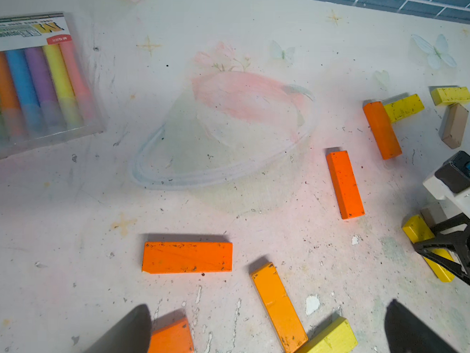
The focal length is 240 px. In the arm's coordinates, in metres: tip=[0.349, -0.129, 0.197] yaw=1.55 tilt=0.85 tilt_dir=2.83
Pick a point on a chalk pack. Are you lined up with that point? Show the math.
Chalk pack: at (22, 80)
Spot straight below the gripper: (214, 276)
Offset right in the picture ≈ -0.210 m
Offset up in the picture ≈ 0.180 m
Picture right, in the arm's axes = (cos(yaw), sin(yaw)) = (cos(1.55), sin(1.55)) = (0.021, 1.000)
Picture up, in the arm's axes = (-sin(yaw), cos(yaw)) = (-1.000, 0.021)
Move = offset right × picture right + offset up × picture up = -0.210 × (0.021, 1.000) + 0.180 × (-1.000, 0.021) = (-0.184, -0.206) m
Target = tip + move = (0.349, -0.129) + (-0.184, -0.206) = (0.165, -0.335) m
Distance to move = √((-0.184)² + (-0.206)²) = 0.276 m
Lined up (within 0.02 m)? 0.276 ≥ 0.02, so no
